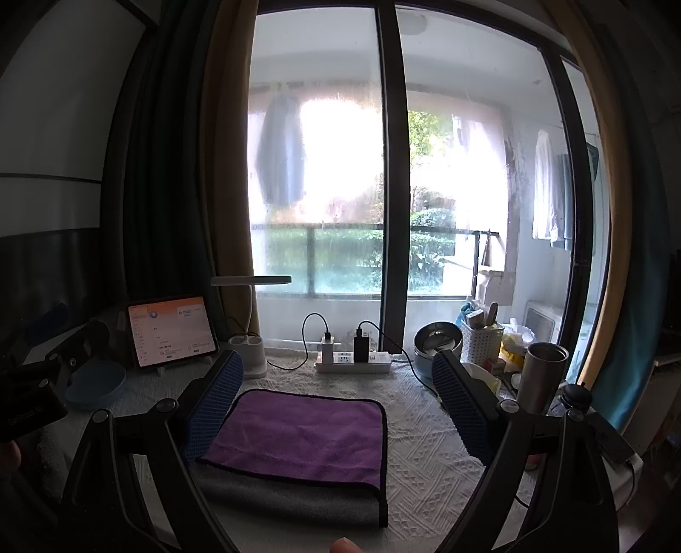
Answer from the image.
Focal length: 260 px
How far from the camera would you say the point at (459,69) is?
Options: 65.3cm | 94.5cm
65.3cm
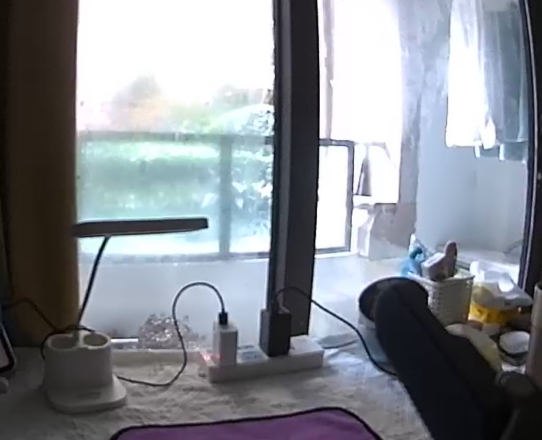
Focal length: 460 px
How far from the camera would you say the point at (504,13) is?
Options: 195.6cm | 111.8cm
111.8cm
